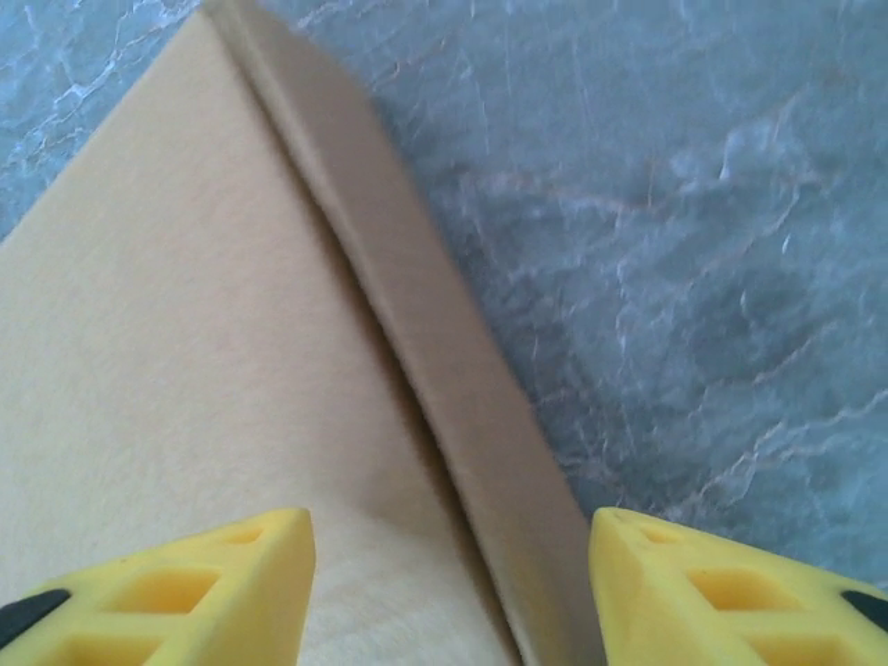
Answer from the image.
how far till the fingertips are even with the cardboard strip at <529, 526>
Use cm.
1.2 centimeters.
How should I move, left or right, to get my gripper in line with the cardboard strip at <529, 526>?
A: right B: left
A
